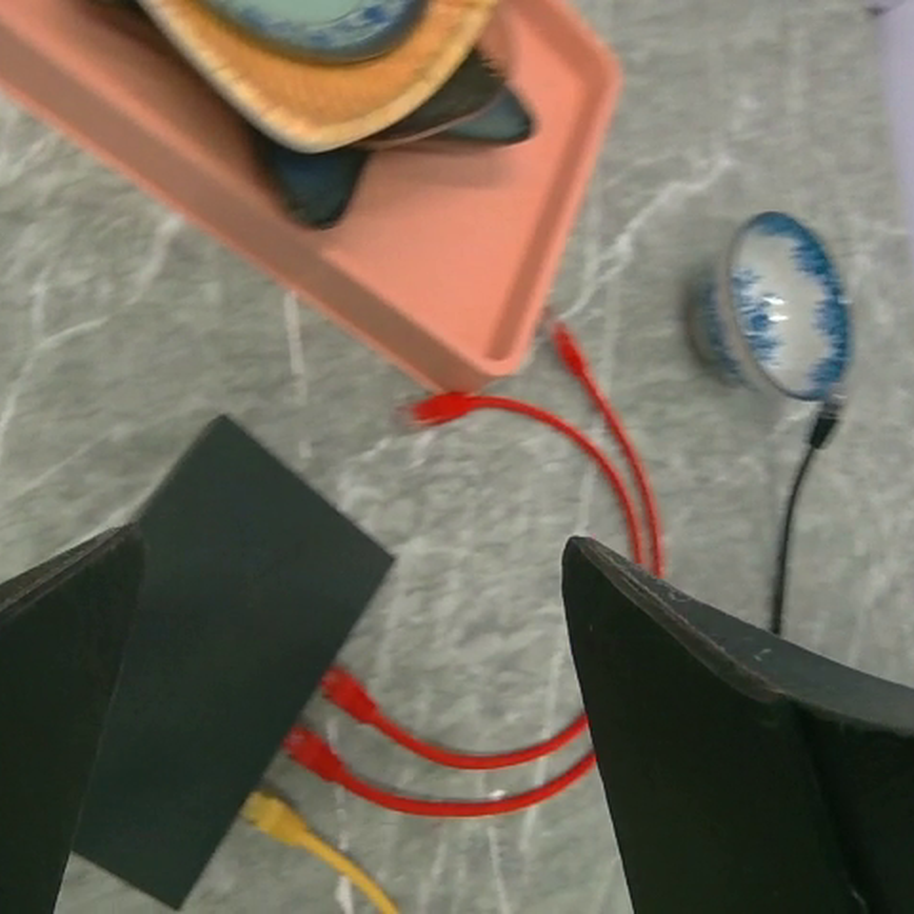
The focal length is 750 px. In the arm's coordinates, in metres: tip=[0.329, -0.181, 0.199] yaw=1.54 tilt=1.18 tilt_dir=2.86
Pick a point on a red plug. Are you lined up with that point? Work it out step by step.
Red plug: at (341, 690)
Spot straight below the gripper: (156, 585)
Error right in the picture ≈ 0.083 m
Error up in the picture ≈ -0.040 m
Picture right, in the arm's axes = (cos(yaw), sin(yaw)) = (cos(1.54), sin(1.54)) = (0.031, 1.000)
Picture up, in the arm's axes = (-sin(yaw), cos(yaw)) = (-1.000, 0.031)
Move = error right × picture right + error up × picture up = 0.083 × (0.031, 1.000) + (-0.040) × (-1.000, 0.031) = (0.043, 0.082) m
New position = tip + move = (0.329, -0.181) + (0.043, 0.082) = (0.372, -0.099) m
Length of the move = √(0.043² + 0.082²) = 0.093 m
Lined up (within 0.02 m)? 0.093 ≥ 0.02, so no
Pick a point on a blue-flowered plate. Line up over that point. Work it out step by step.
Blue-flowered plate: at (326, 29)
Spot straight below the gripper: (156, 585)
Error right in the picture ≈ 0.039 m
Error up in the picture ≈ 0.226 m
Picture right, in the arm's axes = (cos(yaw), sin(yaw)) = (cos(1.54), sin(1.54)) = (0.031, 1.000)
Picture up, in the arm's axes = (-sin(yaw), cos(yaw)) = (-1.000, 0.031)
Move = error right × picture right + error up × picture up = 0.039 × (0.031, 1.000) + 0.226 × (-1.000, 0.031) = (-0.225, 0.046) m
New position = tip + move = (0.329, -0.181) + (-0.225, 0.046) = (0.104, -0.135) m
Length of the move = √((-0.225)² + 0.046²) = 0.230 m
Lined up already (within 0.02 m)? 0.230 ≥ 0.02, so no
